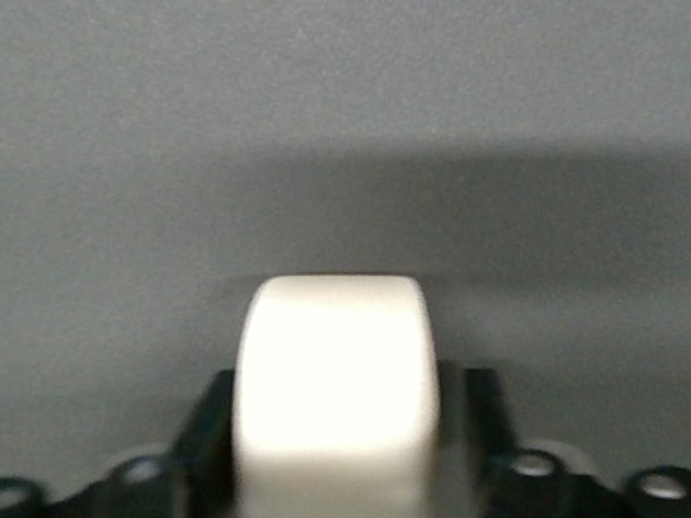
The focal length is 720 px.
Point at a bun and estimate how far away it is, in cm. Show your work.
Position in the image: (336, 429)
Edges: (231, 430), (436, 430)
Apparent size = 436 - 231 = 205 px
True size ~ 3.5 cm
Depth = focal length * true size / apparent size = 720 * 3.5 / 205 = 12.3 cm
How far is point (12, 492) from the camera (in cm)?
11.1
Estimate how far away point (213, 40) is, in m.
0.147
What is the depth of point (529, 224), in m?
0.154
